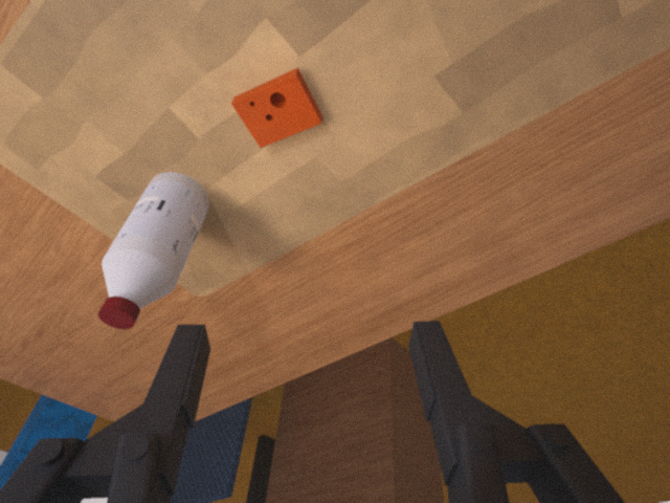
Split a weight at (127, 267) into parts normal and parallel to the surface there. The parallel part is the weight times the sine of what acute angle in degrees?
58
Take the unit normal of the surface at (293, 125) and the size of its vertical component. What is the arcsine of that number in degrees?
90
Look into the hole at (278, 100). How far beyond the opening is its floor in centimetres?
1.2
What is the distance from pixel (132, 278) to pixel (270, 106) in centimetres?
19.4
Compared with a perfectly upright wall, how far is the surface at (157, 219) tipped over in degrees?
0
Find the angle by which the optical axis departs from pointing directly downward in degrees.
45
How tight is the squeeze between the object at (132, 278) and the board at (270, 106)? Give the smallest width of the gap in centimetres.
9.5
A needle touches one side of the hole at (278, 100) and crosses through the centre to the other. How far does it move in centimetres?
1.5
